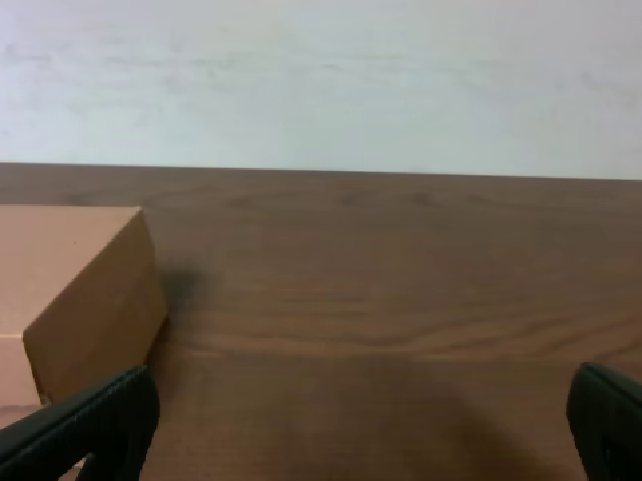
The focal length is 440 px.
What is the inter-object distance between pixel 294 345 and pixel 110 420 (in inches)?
10.23

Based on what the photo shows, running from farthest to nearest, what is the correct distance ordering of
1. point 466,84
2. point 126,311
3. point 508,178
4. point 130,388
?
point 508,178 → point 466,84 → point 126,311 → point 130,388

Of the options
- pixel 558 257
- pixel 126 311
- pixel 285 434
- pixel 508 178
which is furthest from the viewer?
pixel 508 178

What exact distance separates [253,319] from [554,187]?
0.455 metres

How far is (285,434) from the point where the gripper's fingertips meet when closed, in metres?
0.200

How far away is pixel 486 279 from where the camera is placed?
40.3 cm

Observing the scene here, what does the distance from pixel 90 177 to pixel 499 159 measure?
0.558 meters

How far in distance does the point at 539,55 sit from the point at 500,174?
0.163 m

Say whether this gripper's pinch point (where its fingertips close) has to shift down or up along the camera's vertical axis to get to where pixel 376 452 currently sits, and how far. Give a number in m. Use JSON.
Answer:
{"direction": "down", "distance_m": 0.094}

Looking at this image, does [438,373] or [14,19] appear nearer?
[438,373]

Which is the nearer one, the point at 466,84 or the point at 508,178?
the point at 466,84

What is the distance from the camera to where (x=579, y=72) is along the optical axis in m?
0.526

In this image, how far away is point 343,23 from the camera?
520 millimetres

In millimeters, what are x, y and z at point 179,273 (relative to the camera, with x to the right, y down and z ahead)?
(-130, 31, 419)

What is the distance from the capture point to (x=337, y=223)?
49.5 cm

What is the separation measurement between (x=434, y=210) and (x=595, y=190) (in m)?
0.251

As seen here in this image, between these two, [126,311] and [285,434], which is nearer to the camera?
[285,434]

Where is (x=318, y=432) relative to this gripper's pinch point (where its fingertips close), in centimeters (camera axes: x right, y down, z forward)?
(-0.9, 8.6, 17.9)

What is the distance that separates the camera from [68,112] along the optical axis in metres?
0.605

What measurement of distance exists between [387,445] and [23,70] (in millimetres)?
623

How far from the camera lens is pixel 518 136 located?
575 millimetres

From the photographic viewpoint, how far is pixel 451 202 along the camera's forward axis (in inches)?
21.24

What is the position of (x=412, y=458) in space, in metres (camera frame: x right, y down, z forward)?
(0.055, 0.131, 0.256)

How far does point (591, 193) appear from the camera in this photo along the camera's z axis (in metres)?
0.562

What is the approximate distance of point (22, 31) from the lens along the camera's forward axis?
0.553 meters

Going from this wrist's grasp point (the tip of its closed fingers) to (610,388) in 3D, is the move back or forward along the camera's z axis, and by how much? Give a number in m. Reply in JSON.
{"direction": "back", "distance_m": 0.019}

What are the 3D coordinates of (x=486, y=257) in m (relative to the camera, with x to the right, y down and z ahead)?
(0.171, 0.017, 0.433)
